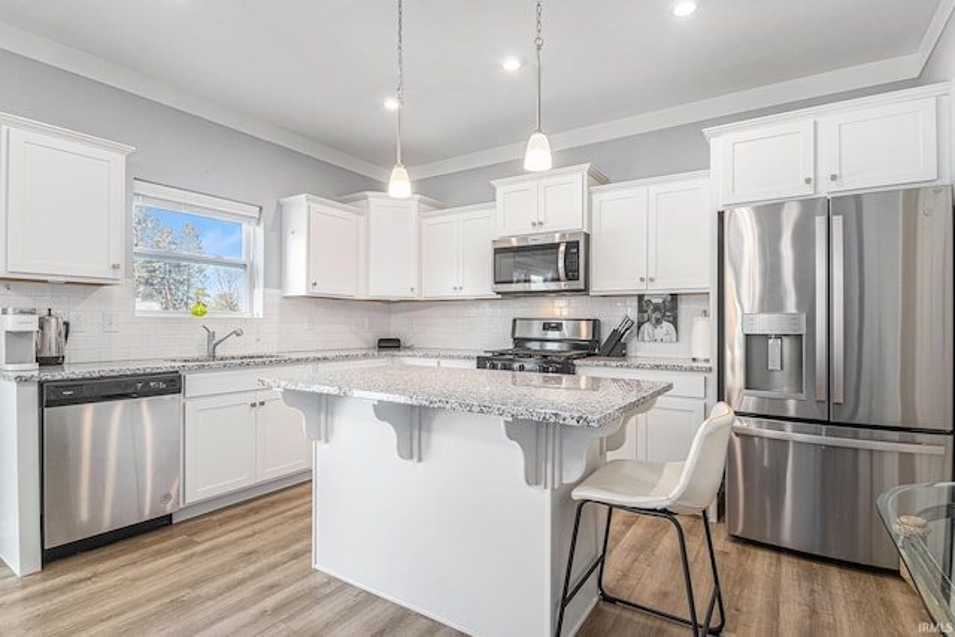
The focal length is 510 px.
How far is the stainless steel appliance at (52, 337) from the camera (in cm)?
275.4
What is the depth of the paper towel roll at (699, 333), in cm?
352.0
